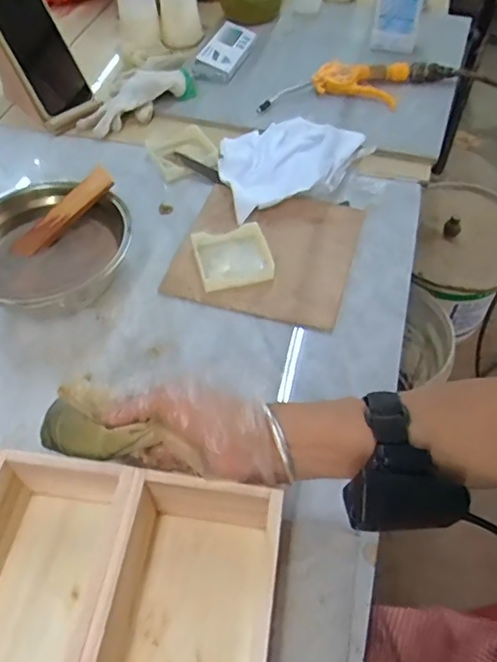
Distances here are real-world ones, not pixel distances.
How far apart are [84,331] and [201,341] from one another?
0.12 m

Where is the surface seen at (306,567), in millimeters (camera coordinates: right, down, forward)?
(41, 166, 396)

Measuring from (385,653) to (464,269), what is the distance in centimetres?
90.8

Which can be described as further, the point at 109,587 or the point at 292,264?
the point at 292,264

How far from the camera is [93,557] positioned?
15.50 inches

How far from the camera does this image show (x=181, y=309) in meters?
0.55

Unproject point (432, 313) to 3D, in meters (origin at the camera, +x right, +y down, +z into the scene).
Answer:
(0.389, -0.039, 1.189)

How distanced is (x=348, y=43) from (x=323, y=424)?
0.74 meters

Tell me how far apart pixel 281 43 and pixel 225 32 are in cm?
10.3

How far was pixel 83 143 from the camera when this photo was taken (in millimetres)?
728

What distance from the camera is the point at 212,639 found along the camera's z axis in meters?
0.36

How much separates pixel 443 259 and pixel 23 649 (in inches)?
42.66

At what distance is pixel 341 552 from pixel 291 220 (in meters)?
0.36

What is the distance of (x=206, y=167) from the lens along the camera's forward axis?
0.69m

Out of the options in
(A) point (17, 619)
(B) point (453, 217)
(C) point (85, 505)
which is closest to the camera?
(A) point (17, 619)

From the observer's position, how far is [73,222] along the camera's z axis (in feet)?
1.90

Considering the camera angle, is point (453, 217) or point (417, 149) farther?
point (453, 217)

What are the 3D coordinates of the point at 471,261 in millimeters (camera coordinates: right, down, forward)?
(481, -152, 1209)

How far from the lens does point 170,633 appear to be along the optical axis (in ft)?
1.21

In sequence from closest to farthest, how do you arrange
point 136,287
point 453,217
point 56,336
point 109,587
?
point 109,587 < point 56,336 < point 136,287 < point 453,217

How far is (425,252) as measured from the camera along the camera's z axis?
3.995 feet

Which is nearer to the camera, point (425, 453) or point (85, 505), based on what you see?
point (425, 453)

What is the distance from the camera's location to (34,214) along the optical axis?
0.56m
